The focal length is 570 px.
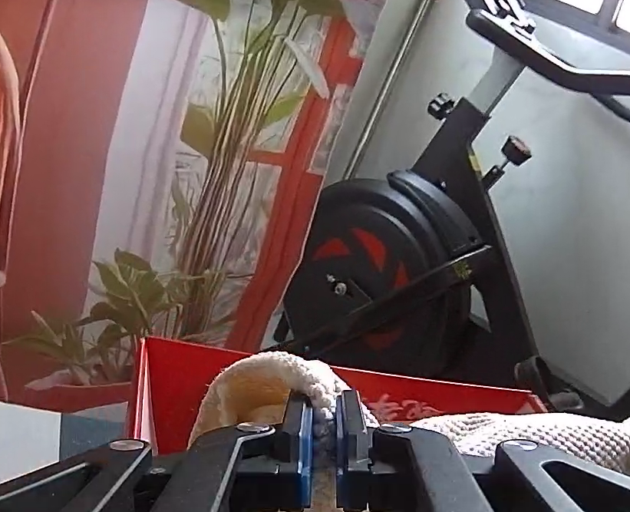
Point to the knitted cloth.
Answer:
(553, 434)

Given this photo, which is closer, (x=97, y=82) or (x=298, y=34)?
(x=97, y=82)

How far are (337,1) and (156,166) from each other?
1.095 ft

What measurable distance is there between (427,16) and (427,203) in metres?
0.57

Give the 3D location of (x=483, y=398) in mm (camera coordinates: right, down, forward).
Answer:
(131, 110, 424)

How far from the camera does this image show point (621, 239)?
1087 millimetres

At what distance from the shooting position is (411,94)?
137.1cm

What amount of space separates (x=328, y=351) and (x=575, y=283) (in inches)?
22.43

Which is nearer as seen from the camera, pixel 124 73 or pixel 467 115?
pixel 124 73

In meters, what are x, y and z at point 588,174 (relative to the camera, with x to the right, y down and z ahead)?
(0.593, -0.178, 1.137)

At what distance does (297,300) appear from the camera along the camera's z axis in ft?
4.29

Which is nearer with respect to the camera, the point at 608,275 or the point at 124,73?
the point at 124,73

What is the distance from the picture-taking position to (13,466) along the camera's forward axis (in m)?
0.36

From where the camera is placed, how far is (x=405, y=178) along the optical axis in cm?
111.2

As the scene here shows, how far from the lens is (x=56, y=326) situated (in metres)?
0.70

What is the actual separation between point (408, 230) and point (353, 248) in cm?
14.3

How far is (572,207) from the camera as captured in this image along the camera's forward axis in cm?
117.3

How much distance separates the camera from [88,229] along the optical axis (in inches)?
26.20
